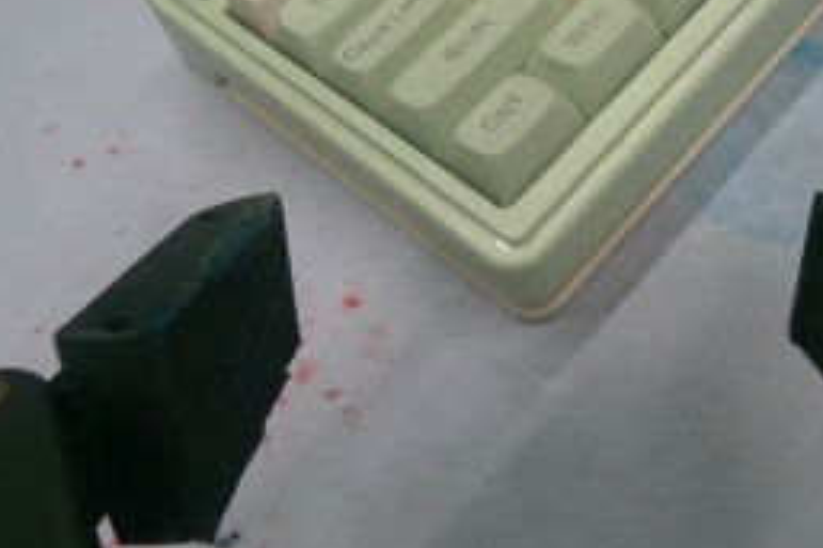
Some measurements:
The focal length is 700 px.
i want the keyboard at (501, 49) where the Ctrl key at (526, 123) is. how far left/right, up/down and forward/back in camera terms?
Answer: right: 0.2 in; down: 0.6 in; back: 0.4 in
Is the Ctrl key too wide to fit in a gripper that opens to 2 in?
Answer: no
